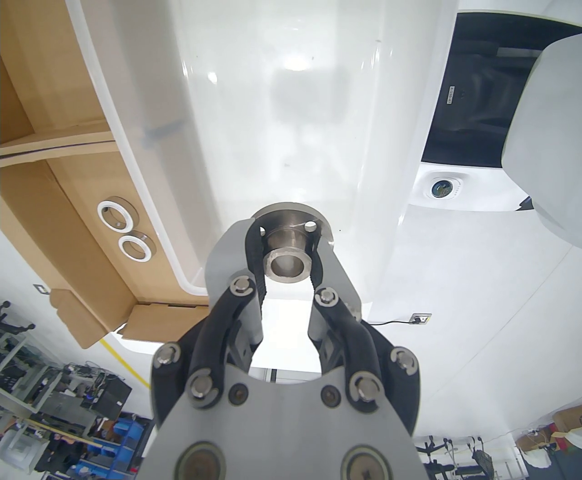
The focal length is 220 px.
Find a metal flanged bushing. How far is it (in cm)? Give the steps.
Pixel: (292, 227)
Edges: (287, 202), (304, 279)
Apparent span = sqrt((304 - 287)^2 + (279 - 202)^2) = 79 px
Actual span ≈ 4.9 cm
Depth = focal length * actual span / apparent span = 220 * 4.9 / 79 = 13.6 cm
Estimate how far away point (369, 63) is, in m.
0.174
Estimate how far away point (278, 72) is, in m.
0.184
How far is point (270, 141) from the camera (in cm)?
21.9
